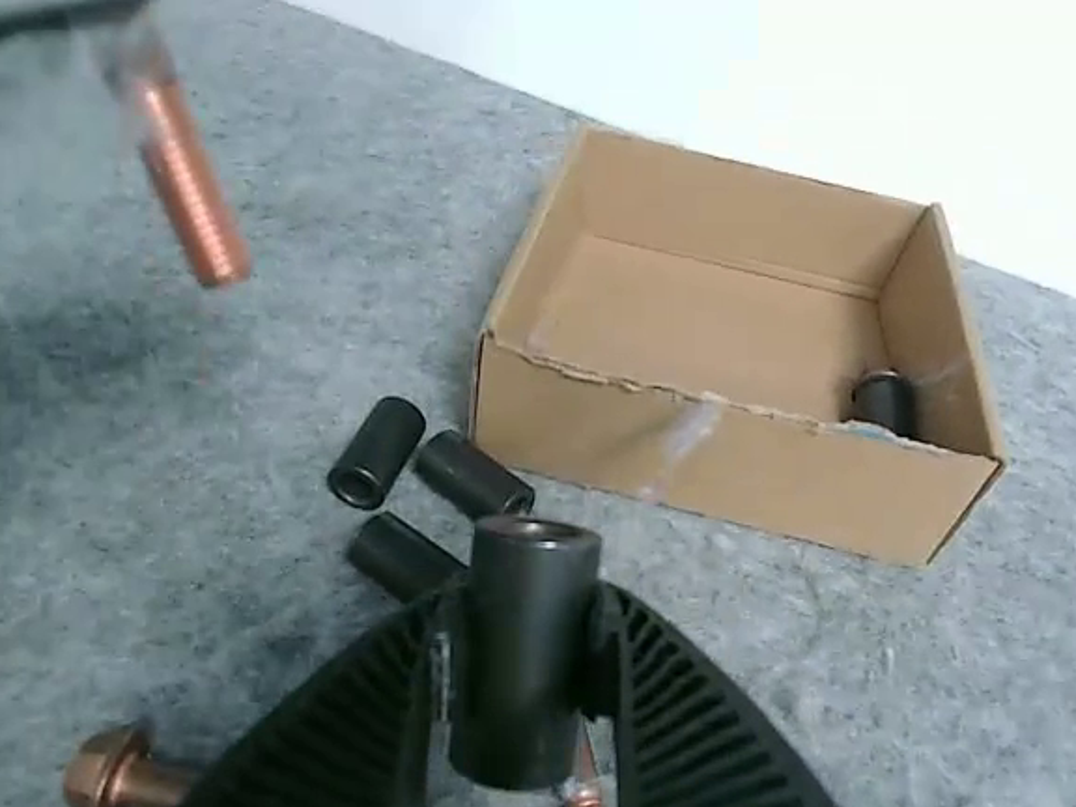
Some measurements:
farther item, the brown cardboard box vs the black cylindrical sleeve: brown cardboard box
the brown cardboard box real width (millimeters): 151
